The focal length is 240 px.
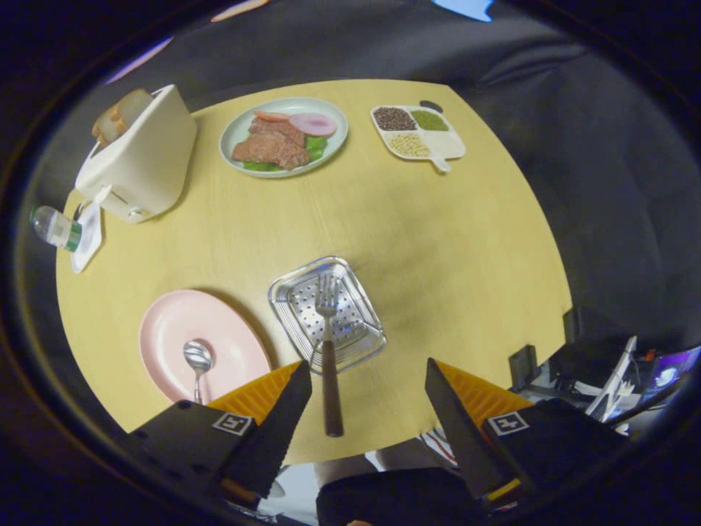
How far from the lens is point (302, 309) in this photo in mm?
253

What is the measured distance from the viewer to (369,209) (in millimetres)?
323

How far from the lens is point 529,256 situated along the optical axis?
34.0cm

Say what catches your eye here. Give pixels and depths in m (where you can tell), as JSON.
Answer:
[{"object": "wire cutlery holder", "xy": [350, 317]}, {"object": "table", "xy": [458, 248], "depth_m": 0.327}, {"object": "pink plate", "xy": [229, 341], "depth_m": 0.255}, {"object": "fork", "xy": [328, 343]}]

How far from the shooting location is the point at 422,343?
0.291 meters

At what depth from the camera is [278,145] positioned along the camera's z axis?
278mm

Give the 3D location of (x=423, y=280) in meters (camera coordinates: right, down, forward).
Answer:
(0.098, 0.026, 0.311)

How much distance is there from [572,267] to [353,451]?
39.35 inches

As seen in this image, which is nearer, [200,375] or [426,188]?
[200,375]

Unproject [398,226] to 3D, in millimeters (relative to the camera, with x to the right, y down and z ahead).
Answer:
(65, -58, 323)

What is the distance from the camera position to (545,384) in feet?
2.938

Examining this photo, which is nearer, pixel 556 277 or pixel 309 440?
pixel 309 440

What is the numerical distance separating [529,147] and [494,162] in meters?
0.481

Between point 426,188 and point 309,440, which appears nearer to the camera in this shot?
point 309,440

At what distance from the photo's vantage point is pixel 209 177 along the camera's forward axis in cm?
30.1

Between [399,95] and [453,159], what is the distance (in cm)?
22.3

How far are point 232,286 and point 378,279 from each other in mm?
190

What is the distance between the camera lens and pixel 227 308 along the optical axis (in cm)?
24.4
